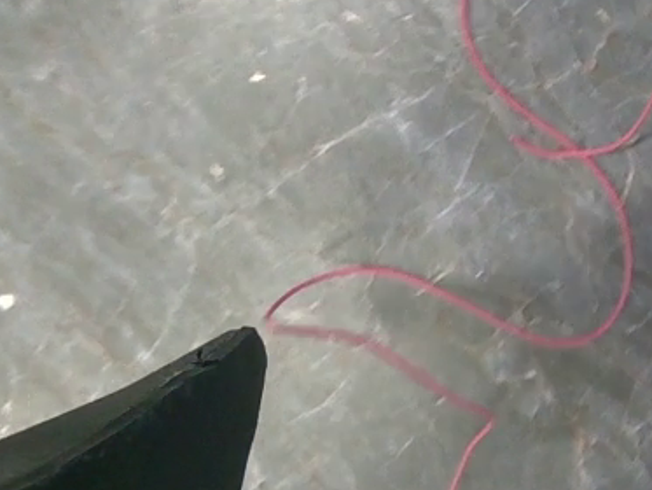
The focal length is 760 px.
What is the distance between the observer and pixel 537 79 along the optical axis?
0.171 metres

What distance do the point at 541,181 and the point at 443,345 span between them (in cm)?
5.0

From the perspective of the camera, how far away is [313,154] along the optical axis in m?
0.192

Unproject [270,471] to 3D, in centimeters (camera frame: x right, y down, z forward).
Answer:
(-1.5, 6.4, 21.9)

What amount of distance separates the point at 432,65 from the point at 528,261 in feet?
0.174

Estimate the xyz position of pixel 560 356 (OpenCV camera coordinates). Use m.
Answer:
(0.060, 0.029, 0.186)

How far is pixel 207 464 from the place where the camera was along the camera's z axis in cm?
12.6

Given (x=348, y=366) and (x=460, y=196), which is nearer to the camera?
(x=460, y=196)

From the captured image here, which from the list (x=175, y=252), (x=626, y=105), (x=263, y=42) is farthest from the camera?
(x=175, y=252)

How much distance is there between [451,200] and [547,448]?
0.072 m

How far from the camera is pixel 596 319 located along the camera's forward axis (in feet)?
0.594

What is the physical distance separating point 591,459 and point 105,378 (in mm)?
136

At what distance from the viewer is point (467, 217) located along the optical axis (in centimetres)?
18.4

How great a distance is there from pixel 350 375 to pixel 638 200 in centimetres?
8.8

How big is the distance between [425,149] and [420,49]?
0.023 metres

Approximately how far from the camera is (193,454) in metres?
0.121

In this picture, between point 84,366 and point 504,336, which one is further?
point 84,366

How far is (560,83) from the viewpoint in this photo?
17.0cm

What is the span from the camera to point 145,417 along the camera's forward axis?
0.106 metres

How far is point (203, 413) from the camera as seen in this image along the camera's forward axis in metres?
0.125

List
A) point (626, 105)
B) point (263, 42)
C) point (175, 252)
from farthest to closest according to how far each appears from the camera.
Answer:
point (175, 252) > point (263, 42) > point (626, 105)

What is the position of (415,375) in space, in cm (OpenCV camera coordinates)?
(2.4, 3.4, 19.9)

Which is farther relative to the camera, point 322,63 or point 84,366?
point 84,366
